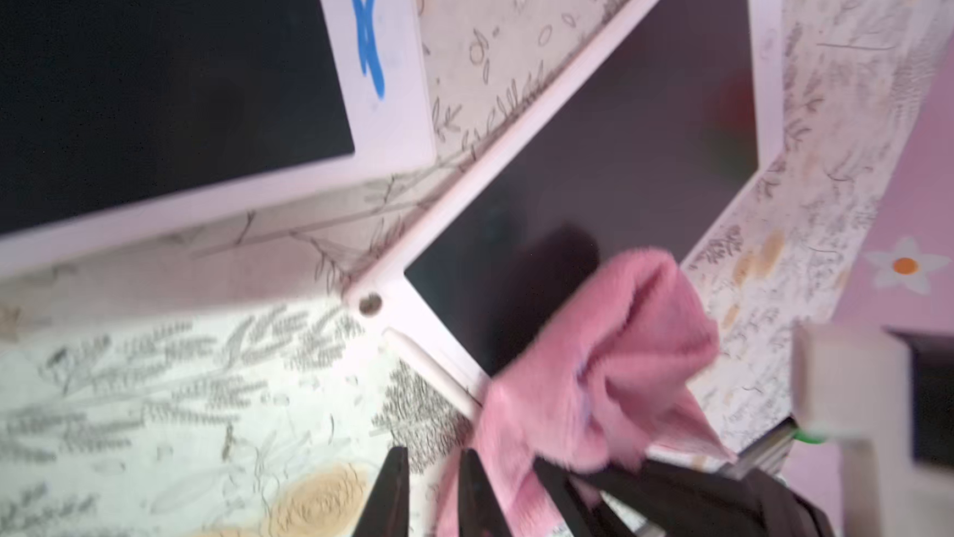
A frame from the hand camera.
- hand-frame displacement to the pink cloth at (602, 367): right 7.0 centimeters, down 3.1 centimeters and forward 6.3 centimeters
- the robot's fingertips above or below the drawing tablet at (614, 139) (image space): below
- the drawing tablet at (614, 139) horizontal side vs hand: right
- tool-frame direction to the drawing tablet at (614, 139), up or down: up
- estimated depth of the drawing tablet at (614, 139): 16.5 centimeters
